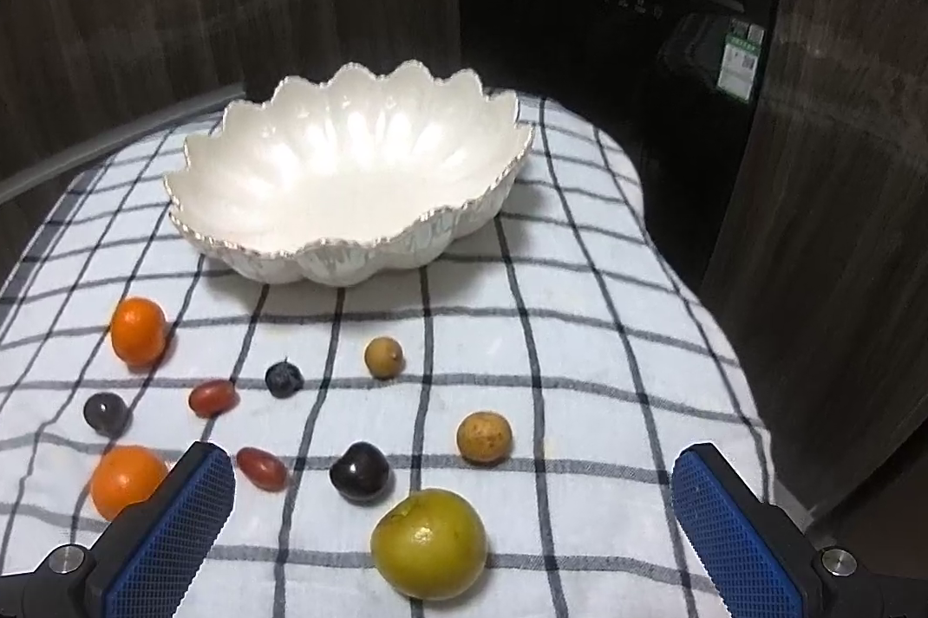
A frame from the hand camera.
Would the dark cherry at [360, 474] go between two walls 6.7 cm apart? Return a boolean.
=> true
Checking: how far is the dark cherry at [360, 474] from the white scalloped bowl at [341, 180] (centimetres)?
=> about 29 cm
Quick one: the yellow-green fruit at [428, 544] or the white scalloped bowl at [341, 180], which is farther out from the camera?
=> the white scalloped bowl
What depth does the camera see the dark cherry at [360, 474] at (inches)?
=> about 9 in
